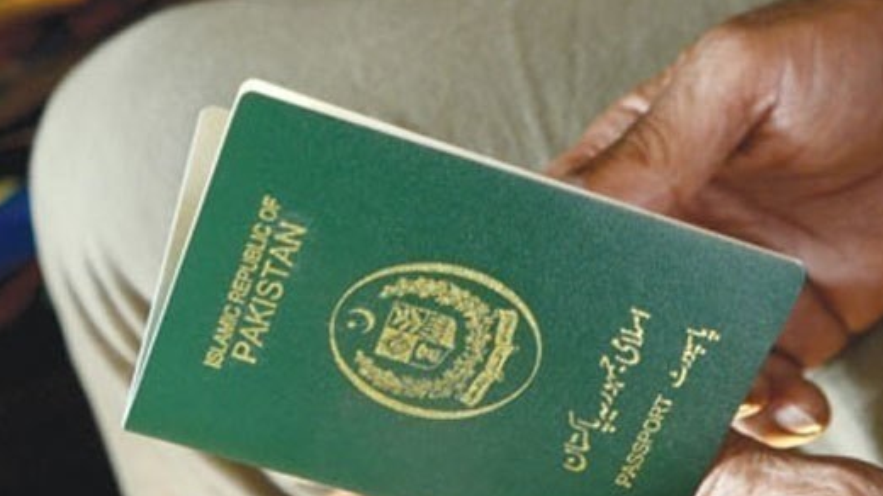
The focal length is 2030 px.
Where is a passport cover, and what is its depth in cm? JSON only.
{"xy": [445, 326], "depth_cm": 42.6}
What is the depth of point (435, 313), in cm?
42.4
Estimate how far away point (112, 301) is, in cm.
55.0
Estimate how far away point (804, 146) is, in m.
0.511
